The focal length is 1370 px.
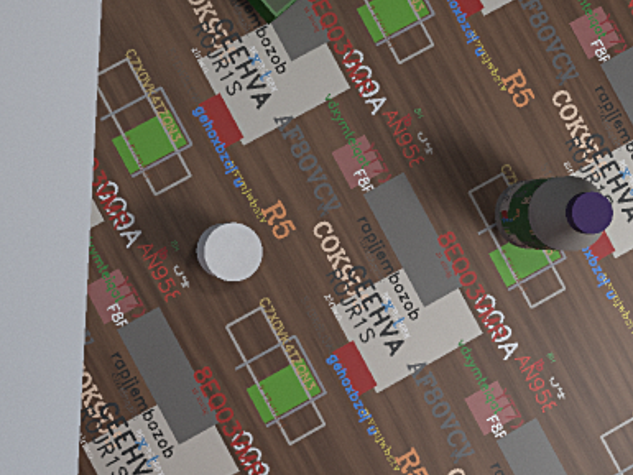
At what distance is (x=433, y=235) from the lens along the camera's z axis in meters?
1.12

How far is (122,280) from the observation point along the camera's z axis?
3.530ft

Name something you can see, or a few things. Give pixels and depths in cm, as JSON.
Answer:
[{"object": "bottle", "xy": [553, 214], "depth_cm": 102.0}, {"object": "cylinder", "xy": [229, 252], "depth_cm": 102.8}]

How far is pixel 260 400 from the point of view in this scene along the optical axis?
1096 mm

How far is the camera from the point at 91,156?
24.76 inches
